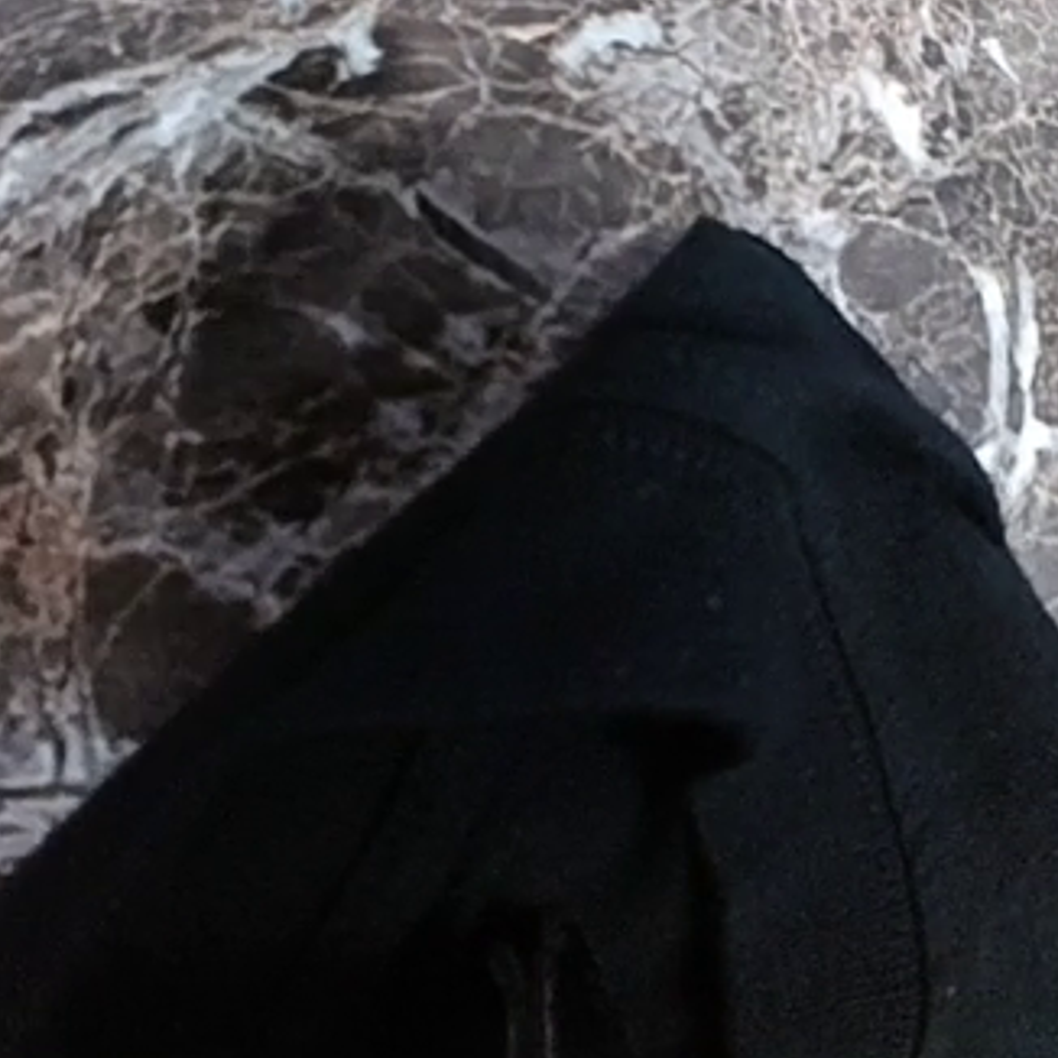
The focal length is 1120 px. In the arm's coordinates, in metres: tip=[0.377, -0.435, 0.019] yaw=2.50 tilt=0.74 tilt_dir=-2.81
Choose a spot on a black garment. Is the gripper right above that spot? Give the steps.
Black garment: at (673, 799)
Where the gripper would land: (492, 945)
Gap right in the image ~ 0.018 m
Gap up in the image ~ 0.014 m
Image right, in the arm's axes = (cos(yaw), sin(yaw)) = (cos(2.50), sin(2.50)) = (-0.801, 0.598)
Image up, in the arm's axes = (-sin(yaw), cos(yaw)) = (-0.598, -0.801)
Move = gap right * image right + gap up * image up = 0.018 * (-0.801, 0.598) + 0.014 * (-0.598, -0.801) = (-0.023, 0.000) m
Goal = tip + move = (0.377, -0.435) + (-0.023, 0.000) = (0.354, -0.435) m
Length of the move = sqrt((-0.023)**2 + 0.000**2) = 0.023 m
Lined up (within 0.02 m)? 0.023 >= 0.02, so no
